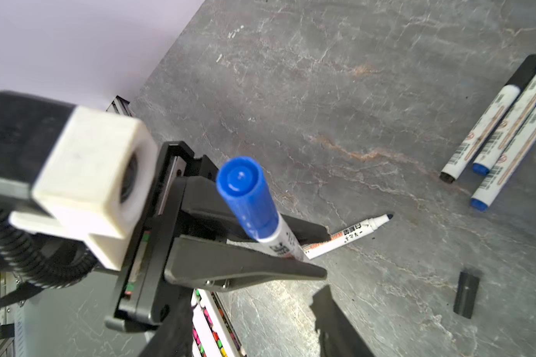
**Question:** If the robot moves its gripper to the right, does the gripper move away from the black cylindrical cap near 533,62?
**Answer:** No.

**Question:** Should the gripper be moved down or up in the picture so that it moves away from the black cylindrical cap near 533,62?
**Answer:** Down.

